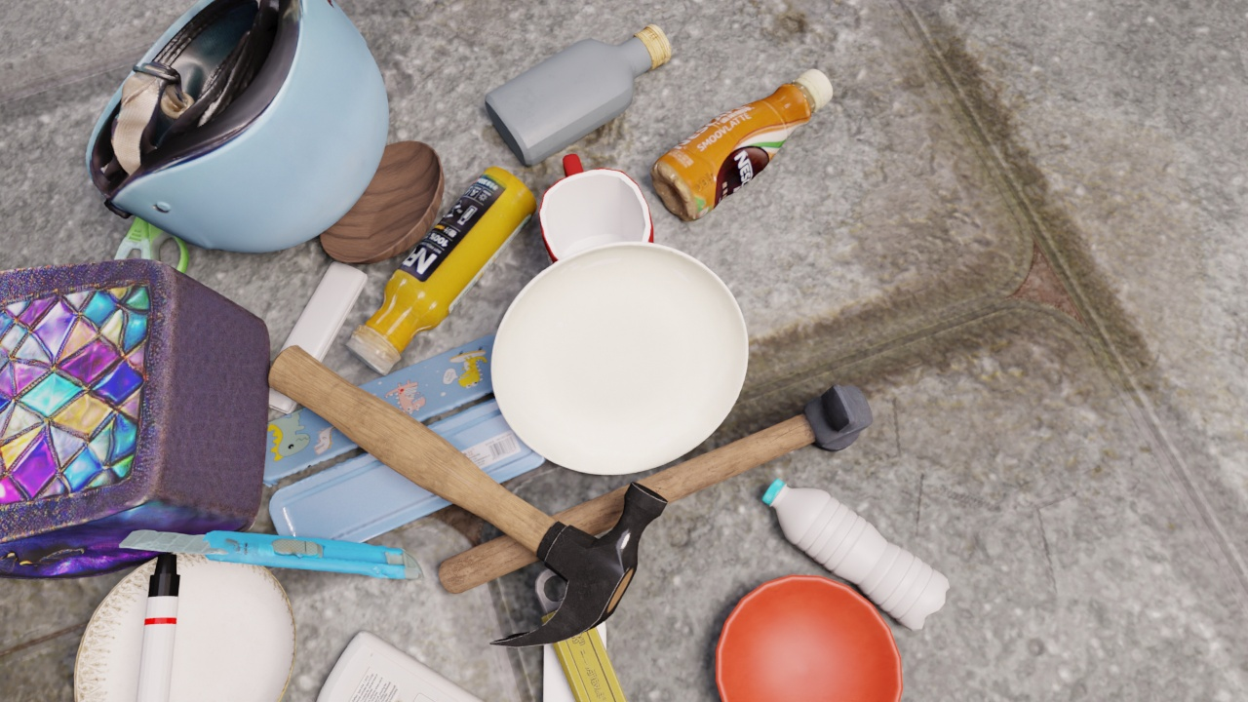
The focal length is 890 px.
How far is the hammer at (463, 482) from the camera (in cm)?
61.4
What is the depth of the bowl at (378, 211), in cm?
73.0
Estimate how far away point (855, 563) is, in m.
0.604
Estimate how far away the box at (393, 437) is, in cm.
67.2
